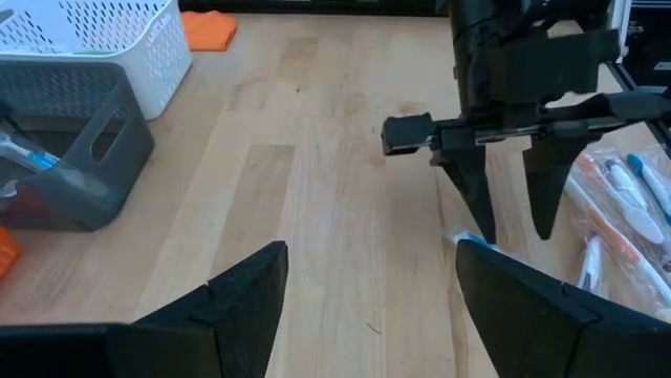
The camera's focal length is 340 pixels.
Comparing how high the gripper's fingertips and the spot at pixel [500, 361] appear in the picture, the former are higher.
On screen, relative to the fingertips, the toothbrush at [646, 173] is higher.
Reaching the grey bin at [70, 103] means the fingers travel 29.2 centimetres to the left, 2.3 centimetres up and 26.6 centimetres forward.
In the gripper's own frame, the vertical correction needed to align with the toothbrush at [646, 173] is 3.4 centimetres down.
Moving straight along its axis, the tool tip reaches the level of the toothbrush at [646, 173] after 20.0 centimetres.
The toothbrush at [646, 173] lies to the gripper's right.
